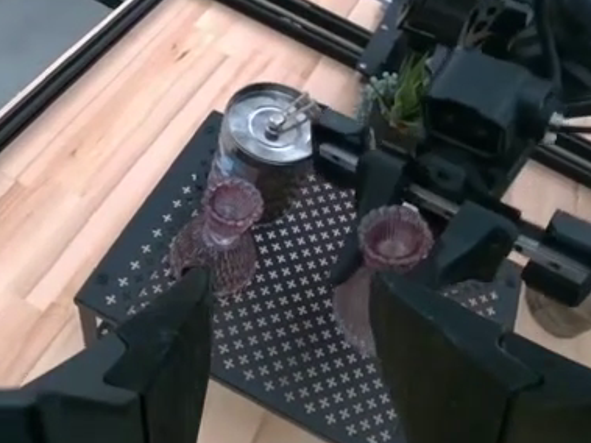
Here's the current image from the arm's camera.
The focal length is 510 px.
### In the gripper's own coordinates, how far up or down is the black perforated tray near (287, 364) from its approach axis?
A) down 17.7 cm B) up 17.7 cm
A) down 17.7 cm

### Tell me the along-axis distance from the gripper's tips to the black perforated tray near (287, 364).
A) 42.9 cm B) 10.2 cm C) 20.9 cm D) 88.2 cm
C) 20.9 cm

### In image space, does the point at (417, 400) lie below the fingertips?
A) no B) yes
B) yes

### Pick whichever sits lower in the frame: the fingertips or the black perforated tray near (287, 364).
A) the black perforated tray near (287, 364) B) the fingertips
A) the black perforated tray near (287, 364)

